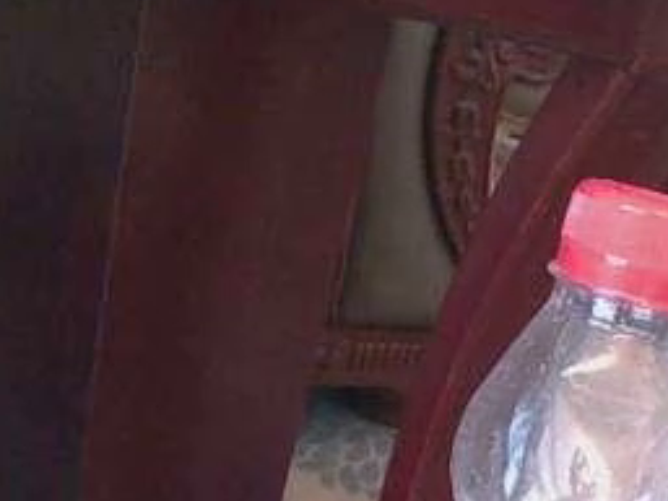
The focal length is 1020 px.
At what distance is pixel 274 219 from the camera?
817mm

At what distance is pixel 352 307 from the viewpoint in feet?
4.09

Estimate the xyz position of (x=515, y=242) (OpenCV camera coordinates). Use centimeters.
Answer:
(8.0, -0.4, 44.0)

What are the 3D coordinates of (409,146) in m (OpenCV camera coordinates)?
(0.088, -0.117, 1.170)

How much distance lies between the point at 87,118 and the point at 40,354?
0.611 ft

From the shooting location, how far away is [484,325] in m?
0.46

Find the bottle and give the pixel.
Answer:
(586,434)

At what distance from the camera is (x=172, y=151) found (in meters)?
0.78

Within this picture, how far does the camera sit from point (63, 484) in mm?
856

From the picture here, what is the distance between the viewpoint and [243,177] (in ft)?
2.62

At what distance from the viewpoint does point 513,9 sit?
34.7cm

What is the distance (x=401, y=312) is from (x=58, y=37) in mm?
641

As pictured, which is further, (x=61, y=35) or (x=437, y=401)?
(x=61, y=35)

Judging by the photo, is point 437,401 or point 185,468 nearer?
point 437,401

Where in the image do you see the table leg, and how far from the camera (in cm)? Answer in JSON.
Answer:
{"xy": [482, 294], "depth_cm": 46.0}

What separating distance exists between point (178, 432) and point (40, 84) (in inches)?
11.86

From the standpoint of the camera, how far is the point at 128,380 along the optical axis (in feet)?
2.75

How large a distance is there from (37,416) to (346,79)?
0.35 m
